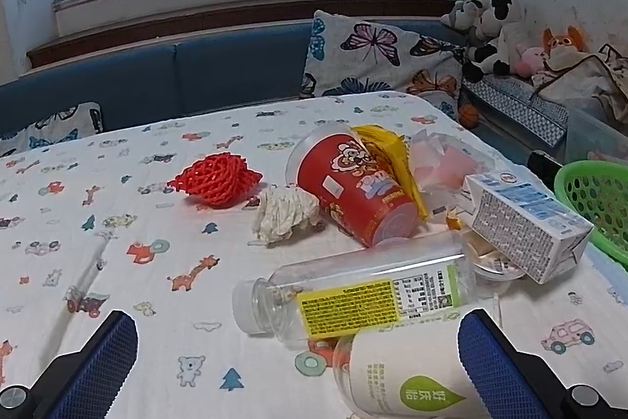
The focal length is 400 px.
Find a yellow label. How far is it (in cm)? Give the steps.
Pixel: (332, 312)
Edge pixels: (302, 317), (395, 302)
Size in pixels = √((395 − 302)² + (317 − 302)²) = 94 px
True size ≈ 5.9 cm
Depth = focal length × true size ÷ size in pixels = 400 × 5.9 ÷ 94 = 25.1 cm
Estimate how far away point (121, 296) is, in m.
0.325
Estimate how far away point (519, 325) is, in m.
0.264
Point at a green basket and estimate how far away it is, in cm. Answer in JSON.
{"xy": [626, 195], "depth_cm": 45.1}
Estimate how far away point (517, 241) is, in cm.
26.8
